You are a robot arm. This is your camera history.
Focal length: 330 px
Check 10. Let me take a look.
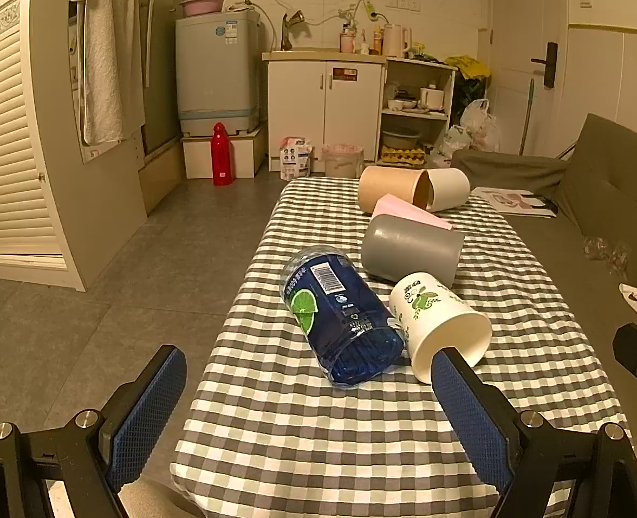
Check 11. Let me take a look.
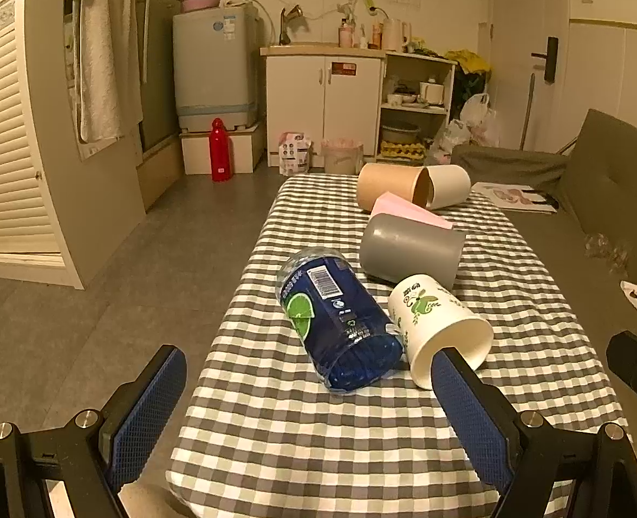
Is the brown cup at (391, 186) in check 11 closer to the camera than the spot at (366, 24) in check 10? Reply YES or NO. YES
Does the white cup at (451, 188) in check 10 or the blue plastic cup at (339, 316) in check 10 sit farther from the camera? The white cup
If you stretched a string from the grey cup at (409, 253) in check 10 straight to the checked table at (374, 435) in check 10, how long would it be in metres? ~0.180 meters
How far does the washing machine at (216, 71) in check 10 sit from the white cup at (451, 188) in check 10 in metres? ~1.751 meters
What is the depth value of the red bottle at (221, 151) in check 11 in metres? ~1.868 meters
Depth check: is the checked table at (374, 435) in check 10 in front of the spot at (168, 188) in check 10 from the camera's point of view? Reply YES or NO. YES
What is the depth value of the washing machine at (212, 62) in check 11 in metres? ~1.643 meters
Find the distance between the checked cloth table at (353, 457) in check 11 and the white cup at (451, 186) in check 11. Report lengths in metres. ~0.431 meters
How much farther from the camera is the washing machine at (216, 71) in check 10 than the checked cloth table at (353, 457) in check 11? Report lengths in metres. 1.497 meters
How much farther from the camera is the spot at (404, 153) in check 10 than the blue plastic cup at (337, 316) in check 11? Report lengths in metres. 1.899 meters
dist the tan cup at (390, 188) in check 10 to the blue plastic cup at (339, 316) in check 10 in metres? ~0.270 meters
